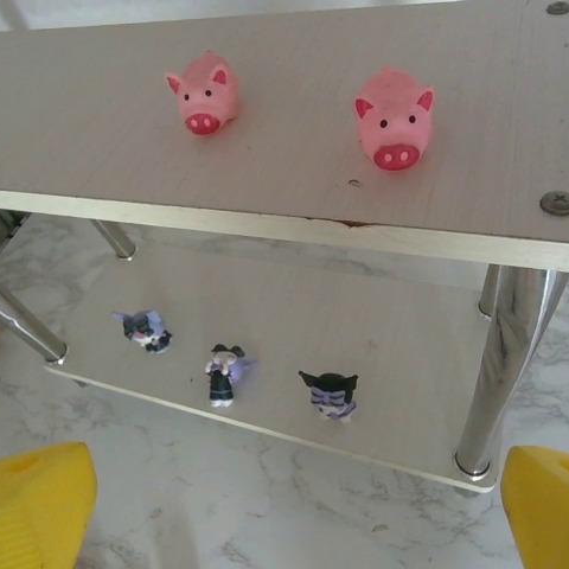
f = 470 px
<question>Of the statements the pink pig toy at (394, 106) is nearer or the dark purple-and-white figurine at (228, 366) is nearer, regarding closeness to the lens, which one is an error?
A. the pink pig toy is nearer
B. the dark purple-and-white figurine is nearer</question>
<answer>B.</answer>
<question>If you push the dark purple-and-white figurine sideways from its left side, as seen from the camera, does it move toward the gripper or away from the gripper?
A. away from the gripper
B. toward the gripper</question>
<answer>B.</answer>
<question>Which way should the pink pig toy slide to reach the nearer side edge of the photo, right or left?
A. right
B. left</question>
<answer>A.</answer>
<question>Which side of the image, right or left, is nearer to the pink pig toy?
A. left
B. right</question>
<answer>B.</answer>
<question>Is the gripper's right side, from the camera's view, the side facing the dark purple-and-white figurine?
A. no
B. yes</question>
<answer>A.</answer>
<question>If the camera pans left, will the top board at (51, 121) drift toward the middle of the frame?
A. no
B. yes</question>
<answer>B.</answer>
